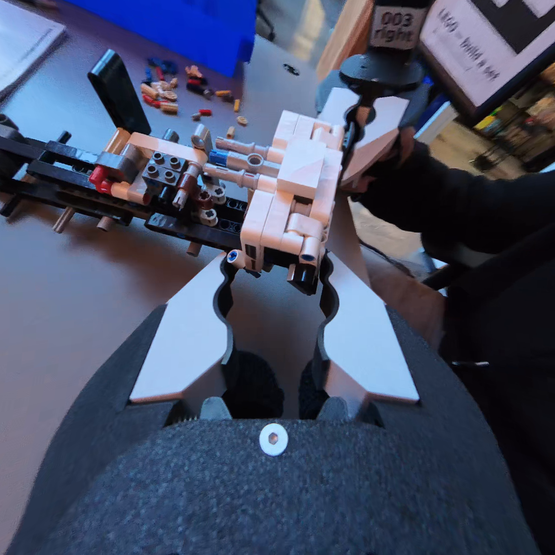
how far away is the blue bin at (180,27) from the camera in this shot The blue bin at (180,27) sits about 28.3 centimetres away.
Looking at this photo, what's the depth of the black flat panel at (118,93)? It's 10.5 centimetres away.
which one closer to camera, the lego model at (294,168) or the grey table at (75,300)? The lego model.
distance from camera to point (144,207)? It's roughly 13.0 centimetres from the lens.
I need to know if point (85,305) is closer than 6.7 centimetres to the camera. No.
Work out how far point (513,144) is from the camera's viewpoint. I'd estimate 417.1 centimetres.
